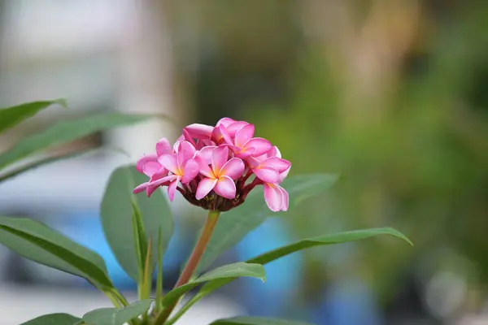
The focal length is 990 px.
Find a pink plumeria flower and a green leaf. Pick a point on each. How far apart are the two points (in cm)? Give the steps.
Pink plumeria flower: pixel (176, 169), depth ≈ 91.2 cm
Green leaf: pixel (298, 247), depth ≈ 91.6 cm
Gap across the image ≈ 13.4 cm
Depth gap = 91.6 - 91.2 = 0.4 cm
Total distance = √(gap across the image² + depth gap²) = √(13.4² + 0.4²) = 13.4 cm
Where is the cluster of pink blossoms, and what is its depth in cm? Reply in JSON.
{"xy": [216, 166], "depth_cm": 90.5}
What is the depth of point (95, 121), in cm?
116.7
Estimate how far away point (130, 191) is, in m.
1.134
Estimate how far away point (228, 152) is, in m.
0.922
